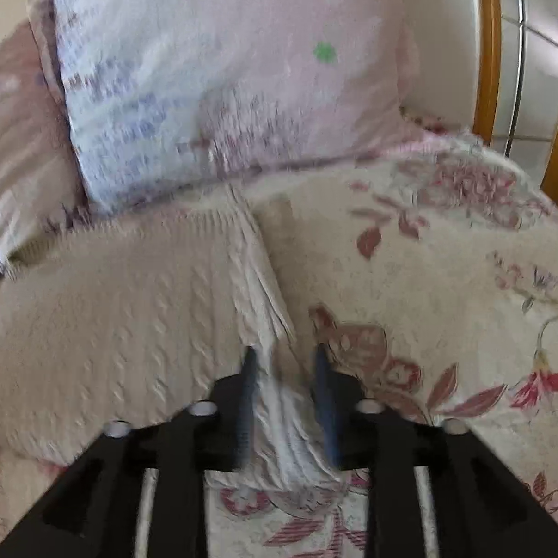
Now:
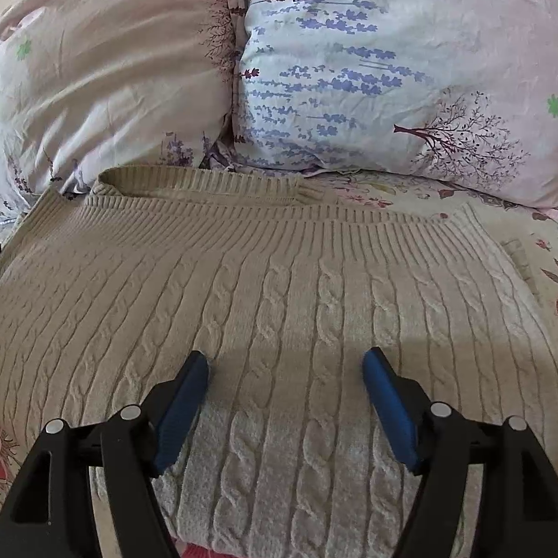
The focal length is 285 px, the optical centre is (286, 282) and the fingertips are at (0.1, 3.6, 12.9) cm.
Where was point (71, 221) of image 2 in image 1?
out of view
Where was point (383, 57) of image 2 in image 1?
[146, 100]
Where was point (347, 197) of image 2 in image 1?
[159, 216]
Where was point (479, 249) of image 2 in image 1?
[225, 226]
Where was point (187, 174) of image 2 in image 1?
[58, 238]
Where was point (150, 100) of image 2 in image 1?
[23, 194]
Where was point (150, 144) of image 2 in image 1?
[31, 225]
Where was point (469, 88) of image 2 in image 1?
[222, 86]
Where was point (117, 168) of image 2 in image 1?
[17, 248]
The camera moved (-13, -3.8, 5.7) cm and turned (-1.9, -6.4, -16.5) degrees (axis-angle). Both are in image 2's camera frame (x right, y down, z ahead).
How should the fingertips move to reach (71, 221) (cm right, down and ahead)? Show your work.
In image 1: out of view, so can't triangulate
Depth by eye ≈ 20.5 cm
Right of the camera ≈ -19.9 cm
Down from the camera ≈ -5.6 cm
From the fingertips = (right, down, depth) − fingertips = (-19.9, -5.6, 20.5) − (0.1, 3.6, 12.9) = (-20.0, -9.2, 7.6) cm
Between the fingers? no
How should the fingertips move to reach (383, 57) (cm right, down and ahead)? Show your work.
In image 1: (146, 100)
Lens distortion: too large to triangulate
Depth by eye ≈ 15.9 cm
Right of the camera ≈ 7.5 cm
Down from the camera ≈ -17.4 cm
From the fingertips = (right, down, depth) − fingertips = (7.5, -17.4, 15.9) − (0.1, 3.6, 12.9) = (7.4, -21.0, 3.0) cm
Between the fingers? no
